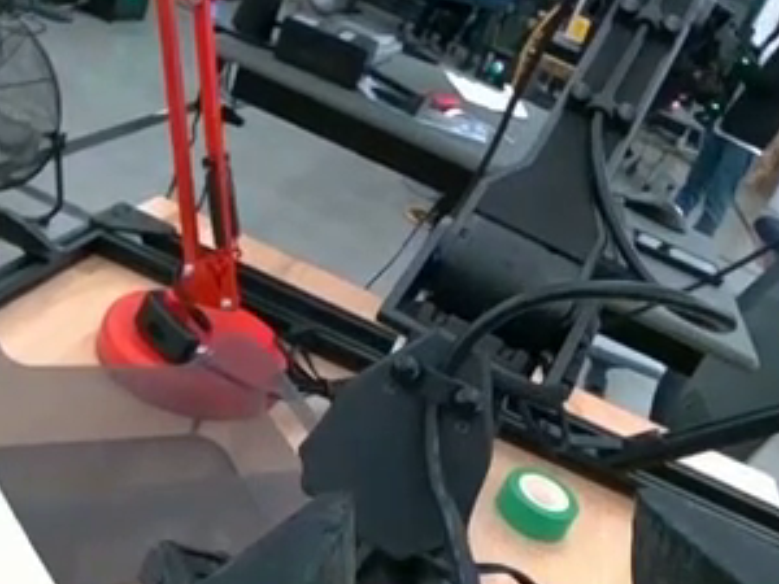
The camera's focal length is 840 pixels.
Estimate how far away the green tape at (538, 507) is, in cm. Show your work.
Physical size ≈ 6.1 cm
Edge pixels: (503, 482), (570, 527)
Apparent size = √((570 − 503)² + (527 − 482)²) = 81 px
Depth = focal length × physical size / apparent size = 840 × 6.1 / 81 = 63.3 cm
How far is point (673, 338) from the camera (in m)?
1.03
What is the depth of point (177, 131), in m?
0.60
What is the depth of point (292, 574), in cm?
7.9
